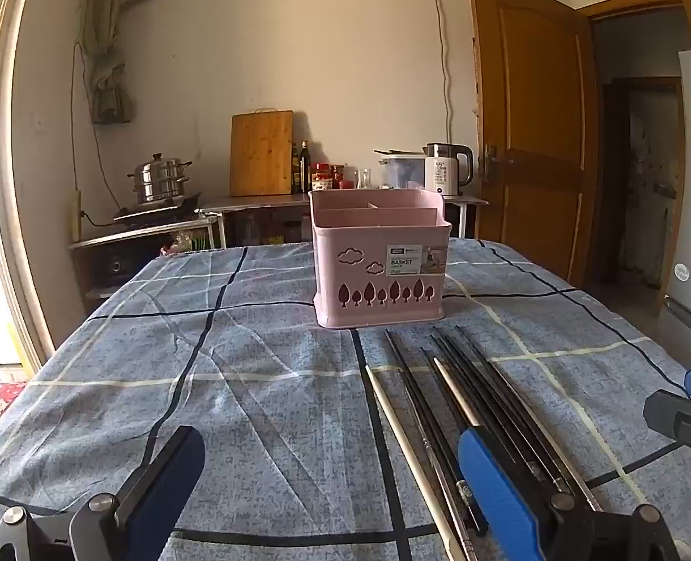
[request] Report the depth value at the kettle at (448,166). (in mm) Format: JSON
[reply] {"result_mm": 1346}
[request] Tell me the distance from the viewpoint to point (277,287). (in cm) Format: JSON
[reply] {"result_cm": 47.8}
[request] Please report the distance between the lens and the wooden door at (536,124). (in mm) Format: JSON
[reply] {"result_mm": 1399}
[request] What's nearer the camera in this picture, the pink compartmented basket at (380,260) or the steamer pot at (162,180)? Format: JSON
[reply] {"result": "pink compartmented basket"}
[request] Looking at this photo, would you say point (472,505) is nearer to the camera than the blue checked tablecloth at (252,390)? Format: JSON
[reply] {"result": true}
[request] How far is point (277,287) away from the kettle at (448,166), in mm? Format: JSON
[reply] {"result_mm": 1121}
